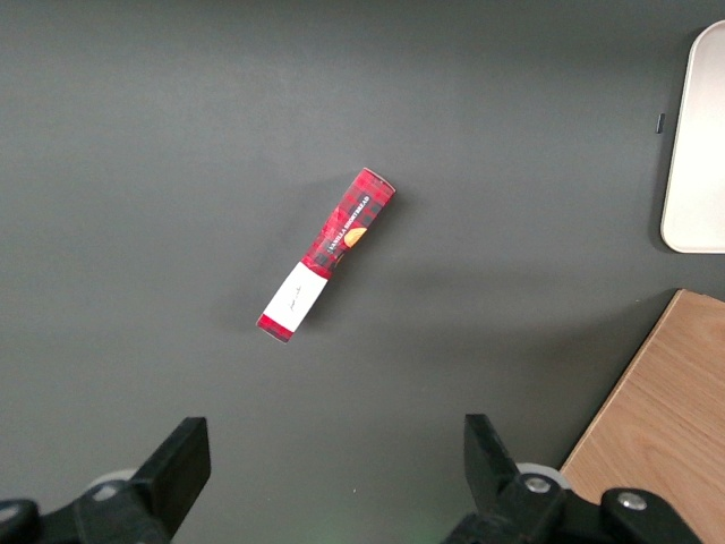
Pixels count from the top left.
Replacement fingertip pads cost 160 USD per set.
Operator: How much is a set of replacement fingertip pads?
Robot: A set of replacement fingertip pads costs 160 USD.
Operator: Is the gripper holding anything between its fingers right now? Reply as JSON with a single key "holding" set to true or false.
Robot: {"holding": false}
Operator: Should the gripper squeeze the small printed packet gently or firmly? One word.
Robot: Gently
Operator: Quick one: the spot at pixel column 527, row 304 nearer the lens than the red snack box @ column 326, row 255? Reply YES or NO.
Robot: NO.
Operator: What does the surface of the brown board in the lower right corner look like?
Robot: It has a light wood grain.
Operator: depth from camera for the spot at pixel column 383, row 263
Robot: About 55.9 cm.
Operator: Guess how far the spot at pixel column 82, row 477 is from the lens.
Robot: About 65.3 cm.
Operator: How far does the red snack box @ column 326, row 255 sit from the spot at pixel column 636, row 341?
Robot: About 43.8 cm.
